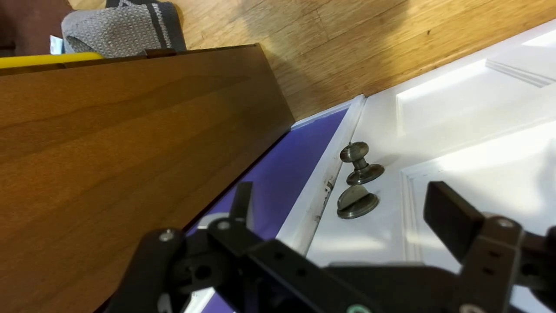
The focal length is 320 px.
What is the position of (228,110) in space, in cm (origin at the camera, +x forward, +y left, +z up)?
(104.0, 17.1, 15.6)

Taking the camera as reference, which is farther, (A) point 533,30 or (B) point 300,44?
(B) point 300,44

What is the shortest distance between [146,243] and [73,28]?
5.305 ft

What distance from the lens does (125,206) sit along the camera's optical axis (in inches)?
24.04

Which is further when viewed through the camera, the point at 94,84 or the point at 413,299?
the point at 94,84

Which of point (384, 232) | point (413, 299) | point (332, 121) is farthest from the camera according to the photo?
point (332, 121)

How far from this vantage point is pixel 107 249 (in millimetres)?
554

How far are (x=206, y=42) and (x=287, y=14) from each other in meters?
0.41

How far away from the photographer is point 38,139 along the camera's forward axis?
0.51 m

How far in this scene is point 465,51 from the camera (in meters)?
1.21

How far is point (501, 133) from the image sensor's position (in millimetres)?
468

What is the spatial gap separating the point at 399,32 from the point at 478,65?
0.36 m

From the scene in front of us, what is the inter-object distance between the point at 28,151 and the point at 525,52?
1.12 m

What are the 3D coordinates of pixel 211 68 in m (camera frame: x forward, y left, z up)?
(1.031, 0.223, 0.291)

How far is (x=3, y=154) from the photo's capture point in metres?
0.46

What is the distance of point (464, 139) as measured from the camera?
0.51 meters

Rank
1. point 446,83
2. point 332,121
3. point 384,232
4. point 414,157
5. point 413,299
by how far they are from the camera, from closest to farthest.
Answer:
point 413,299
point 384,232
point 414,157
point 446,83
point 332,121

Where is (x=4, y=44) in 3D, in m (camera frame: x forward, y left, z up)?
(1.760, 1.520, 0.631)

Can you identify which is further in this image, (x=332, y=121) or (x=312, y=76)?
(x=312, y=76)

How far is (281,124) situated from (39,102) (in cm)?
93.0

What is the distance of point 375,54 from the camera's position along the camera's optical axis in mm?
1309

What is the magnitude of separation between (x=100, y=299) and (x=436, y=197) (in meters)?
0.56

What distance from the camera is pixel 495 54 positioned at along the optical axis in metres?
0.98
